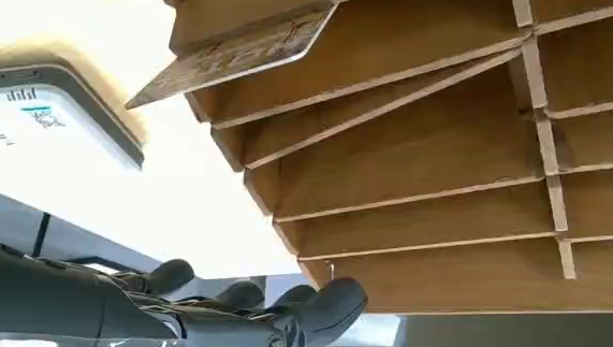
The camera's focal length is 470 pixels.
Question: Tell me the depth offset from point (306, 243) to point (247, 217). Answer in centimetres. Use a full sentence.
Answer: Relative to the camera, point (247, 217) is deeper than point (306, 243) by 28.6 cm.

Question: How far apart, point to point, are point (288, 8) and the box at (437, 133) (centimetres)? Use a full sentence.
Answer: The estimated distance from the box at (437, 133) to point (288, 8) is 7.9 cm.

Question: distance camera point (535, 29)
Answer in centimetres. Use a full sentence.
Answer: The distance from the camera to point (535, 29) is 12.5 cm.

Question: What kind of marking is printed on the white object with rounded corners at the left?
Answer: It has a square, QR-like code printed on it, along with some small dark marks.

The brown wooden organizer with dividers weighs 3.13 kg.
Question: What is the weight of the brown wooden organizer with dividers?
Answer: 3.13 kg

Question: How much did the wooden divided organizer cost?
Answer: I can't tell its price.

Question: How far back from the lens is the box at (437, 133) (centimetres)? Use a full sentence.
Answer: In this image, the depth of the box at (437, 133) is roughly 17.8 cm.

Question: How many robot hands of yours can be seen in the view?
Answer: One robot hand is visible.

